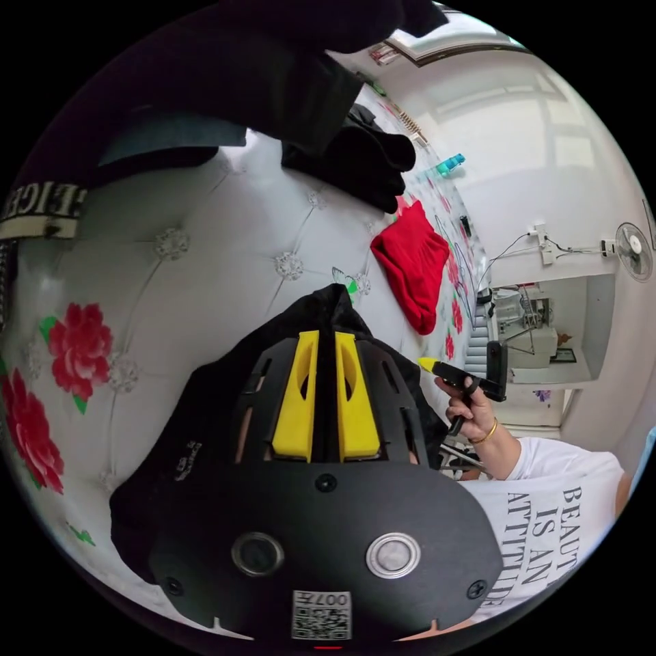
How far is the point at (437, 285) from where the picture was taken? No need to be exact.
~391 millimetres.
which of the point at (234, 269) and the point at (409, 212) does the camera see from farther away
The point at (409, 212).
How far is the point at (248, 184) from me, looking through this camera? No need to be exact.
~166 millimetres.
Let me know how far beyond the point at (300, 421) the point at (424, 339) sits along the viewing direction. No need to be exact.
~306 millimetres.
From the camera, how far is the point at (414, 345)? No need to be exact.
~343 millimetres.
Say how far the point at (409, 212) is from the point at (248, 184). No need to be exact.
~359 millimetres.
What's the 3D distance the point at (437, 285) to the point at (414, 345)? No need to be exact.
~162 millimetres.
